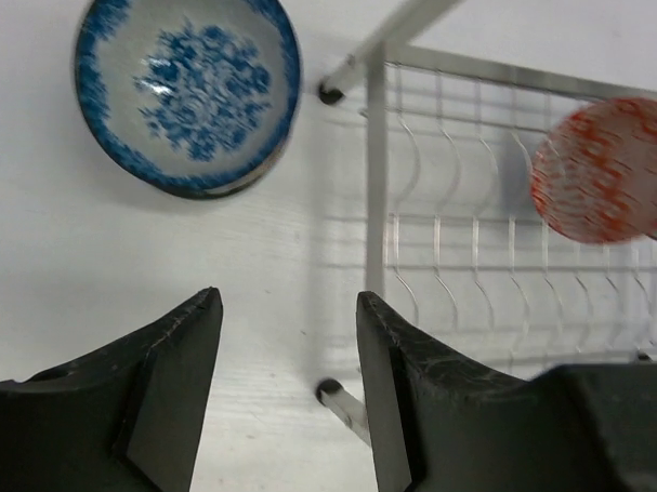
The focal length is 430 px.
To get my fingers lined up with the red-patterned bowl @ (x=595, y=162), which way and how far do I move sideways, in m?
right 0.260m
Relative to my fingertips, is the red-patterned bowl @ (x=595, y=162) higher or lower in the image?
higher
